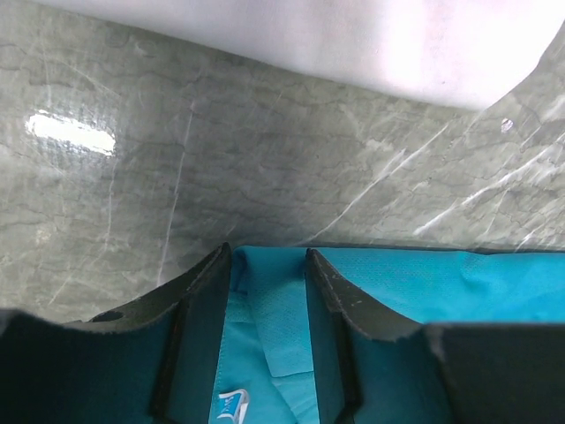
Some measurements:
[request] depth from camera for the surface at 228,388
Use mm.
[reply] 193 millimetres
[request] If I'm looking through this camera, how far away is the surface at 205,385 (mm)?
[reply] 104 millimetres
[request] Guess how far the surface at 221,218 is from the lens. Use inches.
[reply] 5.7 inches
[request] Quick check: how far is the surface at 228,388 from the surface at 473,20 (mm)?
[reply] 203 millimetres
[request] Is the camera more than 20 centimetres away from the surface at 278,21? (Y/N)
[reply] N
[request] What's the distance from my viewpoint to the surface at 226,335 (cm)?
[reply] 17.5 centimetres
